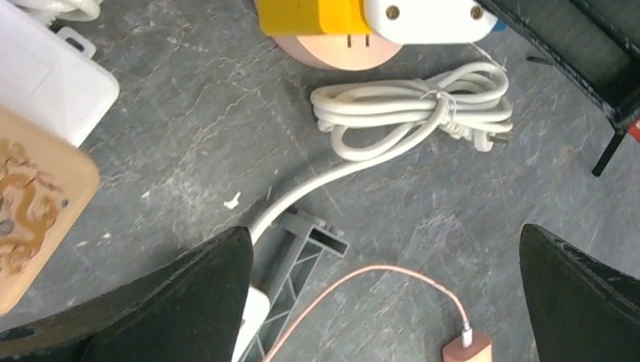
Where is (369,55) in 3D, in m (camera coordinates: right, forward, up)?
(0.029, 0.285, 0.073)

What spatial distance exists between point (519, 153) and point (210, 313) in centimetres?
37.8

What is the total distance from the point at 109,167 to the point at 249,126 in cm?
7.4

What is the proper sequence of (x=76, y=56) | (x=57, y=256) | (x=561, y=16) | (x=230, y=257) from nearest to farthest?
(x=230, y=257) → (x=561, y=16) → (x=76, y=56) → (x=57, y=256)

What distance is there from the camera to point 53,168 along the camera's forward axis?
0.520 feet

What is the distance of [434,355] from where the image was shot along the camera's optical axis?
413 mm

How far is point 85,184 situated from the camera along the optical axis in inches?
6.48

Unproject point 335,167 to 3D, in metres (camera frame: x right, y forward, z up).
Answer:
(0.010, 0.299, 0.008)

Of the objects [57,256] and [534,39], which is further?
[57,256]

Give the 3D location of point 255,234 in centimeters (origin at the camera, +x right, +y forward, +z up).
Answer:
(-3.5, 28.7, -3.0)

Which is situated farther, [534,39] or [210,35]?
[210,35]

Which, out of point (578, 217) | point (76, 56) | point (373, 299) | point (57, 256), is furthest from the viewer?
point (578, 217)

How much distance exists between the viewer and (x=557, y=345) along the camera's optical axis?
0.354ft

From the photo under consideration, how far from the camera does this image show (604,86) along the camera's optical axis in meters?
0.186

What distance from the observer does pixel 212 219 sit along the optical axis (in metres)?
0.284

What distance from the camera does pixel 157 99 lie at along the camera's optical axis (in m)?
0.257

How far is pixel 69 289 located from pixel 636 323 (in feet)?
0.813

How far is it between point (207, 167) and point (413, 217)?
0.536ft

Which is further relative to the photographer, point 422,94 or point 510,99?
point 510,99

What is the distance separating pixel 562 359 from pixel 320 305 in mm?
243

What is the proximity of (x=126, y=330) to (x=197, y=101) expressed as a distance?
19.9 centimetres

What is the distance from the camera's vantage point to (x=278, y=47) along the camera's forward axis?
11.26 inches

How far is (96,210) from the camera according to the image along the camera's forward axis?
252mm
